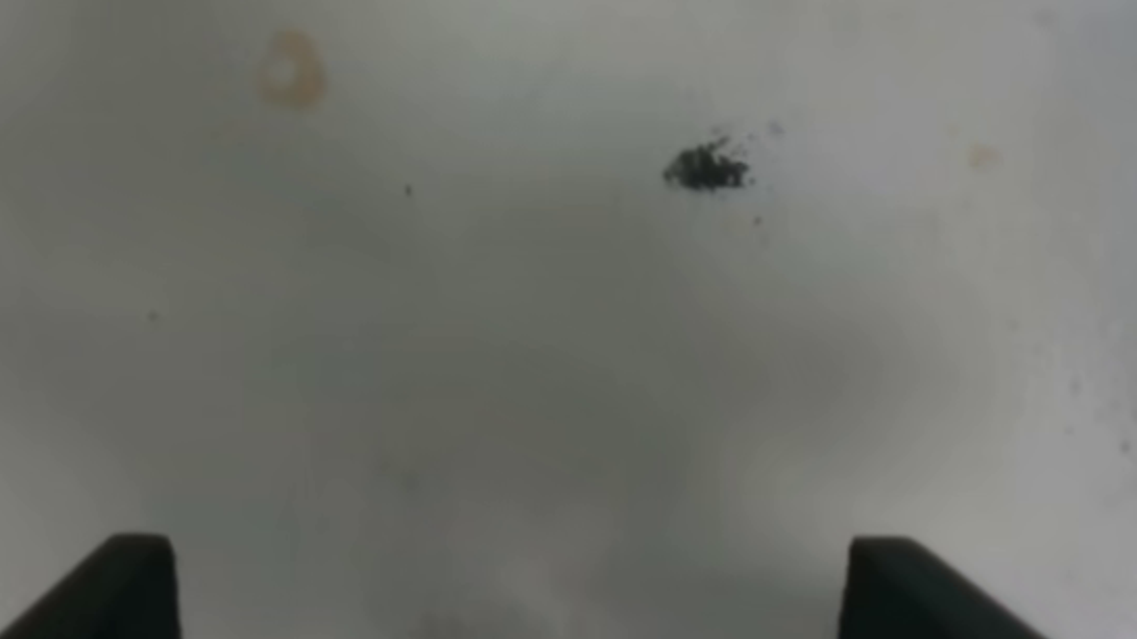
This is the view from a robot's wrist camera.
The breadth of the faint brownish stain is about 1.0 cm.
